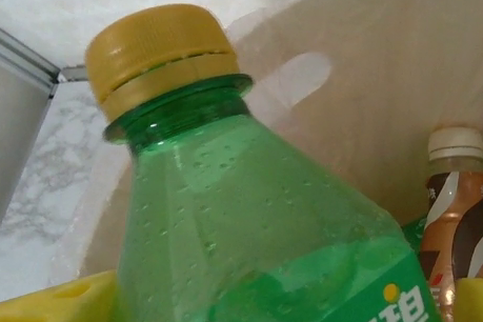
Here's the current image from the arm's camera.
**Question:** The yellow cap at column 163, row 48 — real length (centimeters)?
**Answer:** 2.9

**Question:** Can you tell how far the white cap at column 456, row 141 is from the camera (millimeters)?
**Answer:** 247

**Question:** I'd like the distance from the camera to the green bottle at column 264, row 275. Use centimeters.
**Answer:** 6.8

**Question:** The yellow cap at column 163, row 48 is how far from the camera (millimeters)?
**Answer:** 81

